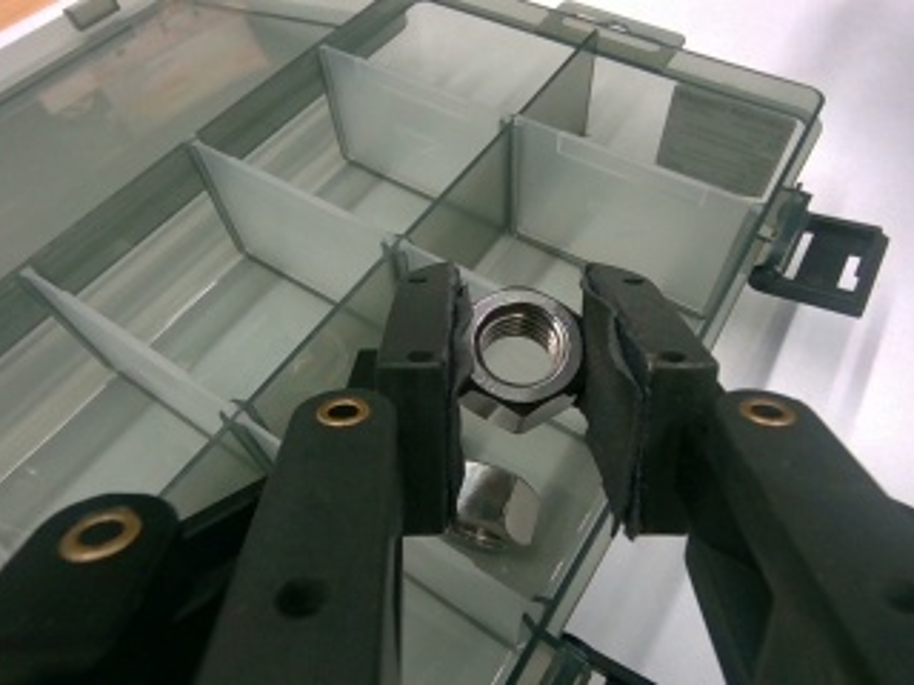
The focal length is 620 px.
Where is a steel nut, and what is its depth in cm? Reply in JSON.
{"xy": [515, 312], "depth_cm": 10.4}
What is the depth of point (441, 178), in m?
0.188
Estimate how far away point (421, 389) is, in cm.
7.7
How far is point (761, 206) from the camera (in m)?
0.134
